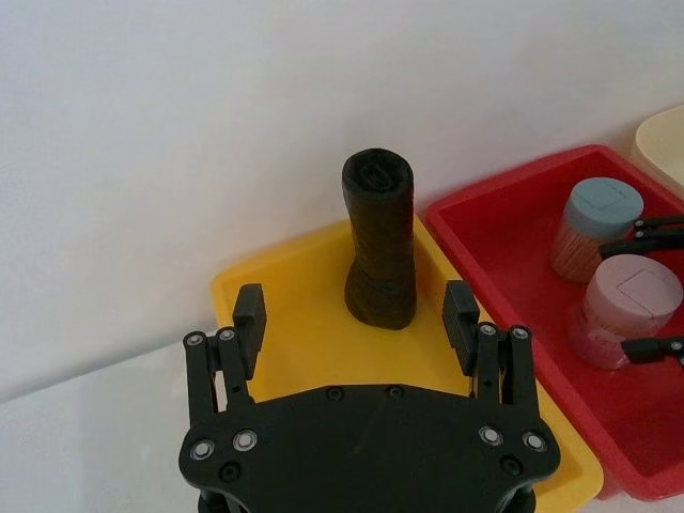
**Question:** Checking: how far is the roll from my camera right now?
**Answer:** ~10.9 inches.

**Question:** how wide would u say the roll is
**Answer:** ~1.6 inches.

